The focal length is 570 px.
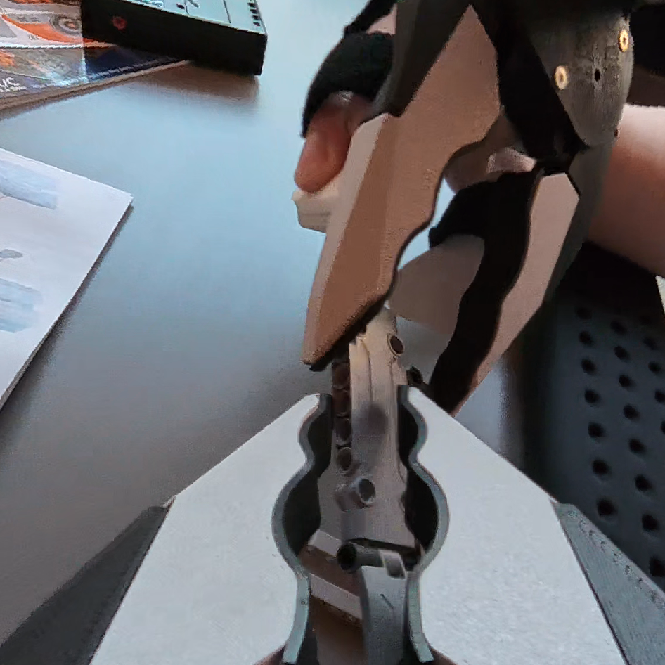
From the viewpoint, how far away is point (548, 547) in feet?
0.26

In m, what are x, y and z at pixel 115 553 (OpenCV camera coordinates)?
(-0.033, 0.034, 0.083)

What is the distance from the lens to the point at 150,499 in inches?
7.92

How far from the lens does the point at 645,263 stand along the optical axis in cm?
37.4

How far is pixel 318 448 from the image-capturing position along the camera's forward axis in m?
0.12

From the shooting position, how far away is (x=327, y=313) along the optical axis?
5.91 inches

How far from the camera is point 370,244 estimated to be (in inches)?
5.95

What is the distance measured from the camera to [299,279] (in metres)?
0.30

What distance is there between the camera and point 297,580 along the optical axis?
2.99 inches

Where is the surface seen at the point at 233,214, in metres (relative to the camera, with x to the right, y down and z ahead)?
(-0.051, -0.056, 0.321)

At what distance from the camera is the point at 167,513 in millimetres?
92
